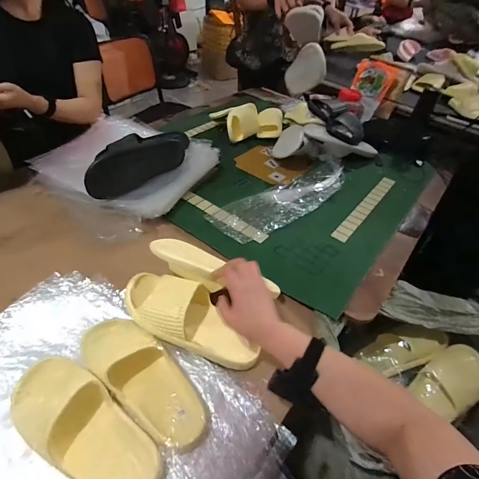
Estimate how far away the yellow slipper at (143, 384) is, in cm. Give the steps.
Opposite edges: (95, 325), (198, 439)
Actual size across the line of sight ≈ 23.4 cm
Size in pixels = √((198 − 95)² + (439 − 325)²) = 154 px
Focal length ≈ 320 px
Depth = focal length × actual size ÷ size in pixels = 320 × 23.4 ÷ 154 = 48.6 cm
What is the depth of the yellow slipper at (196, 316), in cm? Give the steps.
Opposite edges: (125, 291), (260, 349)
Actual size across the line of sight ≈ 25.7 cm
Size in pixels = √((260 − 125)² + (349 − 291)²) = 147 px
Depth = focal length × actual size ÷ size in pixels = 320 × 25.7 ÷ 147 = 55.9 cm
